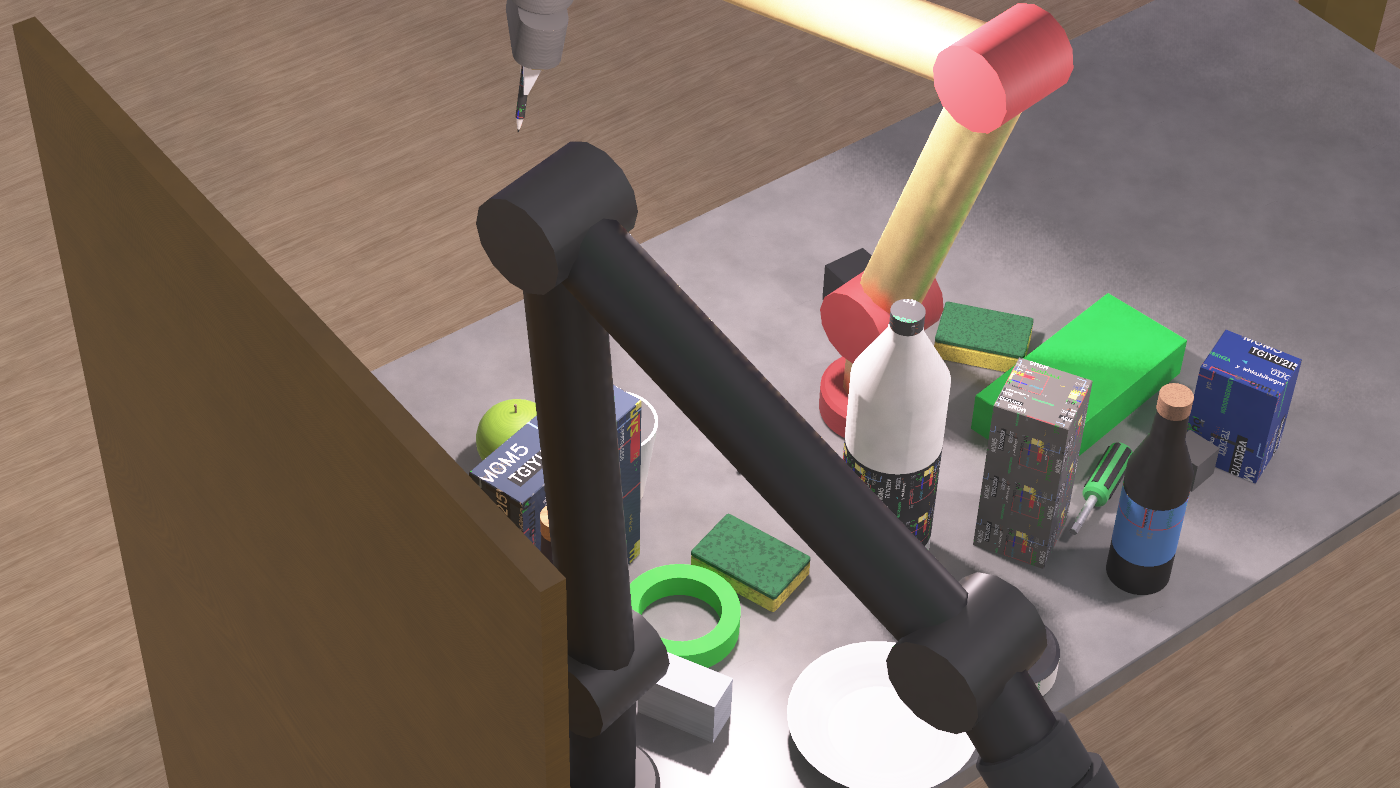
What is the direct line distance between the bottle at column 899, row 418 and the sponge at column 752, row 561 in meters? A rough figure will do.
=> 0.2 metres
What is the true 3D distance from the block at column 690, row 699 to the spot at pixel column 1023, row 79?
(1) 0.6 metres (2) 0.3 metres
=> (1)
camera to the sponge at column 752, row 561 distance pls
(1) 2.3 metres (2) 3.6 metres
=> (1)
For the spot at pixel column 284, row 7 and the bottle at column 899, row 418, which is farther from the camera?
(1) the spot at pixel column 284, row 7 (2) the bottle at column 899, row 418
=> (1)
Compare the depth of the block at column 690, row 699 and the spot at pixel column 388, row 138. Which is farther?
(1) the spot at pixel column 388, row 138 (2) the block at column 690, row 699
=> (1)
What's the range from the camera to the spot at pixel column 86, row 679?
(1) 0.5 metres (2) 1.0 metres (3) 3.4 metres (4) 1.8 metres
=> (3)
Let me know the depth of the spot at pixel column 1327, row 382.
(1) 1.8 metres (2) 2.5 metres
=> (2)
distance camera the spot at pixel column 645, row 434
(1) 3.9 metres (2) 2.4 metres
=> (2)
